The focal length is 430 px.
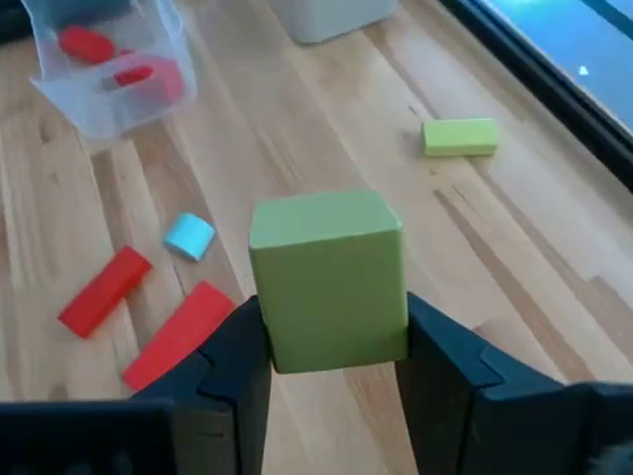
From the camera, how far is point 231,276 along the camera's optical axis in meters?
0.338

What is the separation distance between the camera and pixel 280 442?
0.921 ft

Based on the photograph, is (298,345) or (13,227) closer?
(298,345)

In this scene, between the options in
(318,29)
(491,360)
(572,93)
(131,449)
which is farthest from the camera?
(318,29)

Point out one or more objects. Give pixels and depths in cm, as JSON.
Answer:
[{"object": "yellow-green cube", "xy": [331, 293], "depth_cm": 8.6}]

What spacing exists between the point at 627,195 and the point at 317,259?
1.240ft

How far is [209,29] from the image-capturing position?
48.0 cm

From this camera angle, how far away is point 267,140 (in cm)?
40.1

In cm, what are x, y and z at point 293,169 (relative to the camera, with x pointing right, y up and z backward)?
(-2.1, 6.1, -38.5)

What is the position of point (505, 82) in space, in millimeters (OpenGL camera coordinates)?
(182, 150, -425)

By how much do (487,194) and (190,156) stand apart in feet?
0.872

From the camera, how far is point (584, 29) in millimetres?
1600

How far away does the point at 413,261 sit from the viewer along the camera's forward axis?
1.117 ft

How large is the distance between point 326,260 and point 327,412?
0.235m

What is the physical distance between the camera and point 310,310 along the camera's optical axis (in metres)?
0.087

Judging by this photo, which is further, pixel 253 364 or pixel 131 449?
pixel 253 364

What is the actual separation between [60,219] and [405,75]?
0.357 meters

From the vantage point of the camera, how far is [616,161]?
36.8 cm
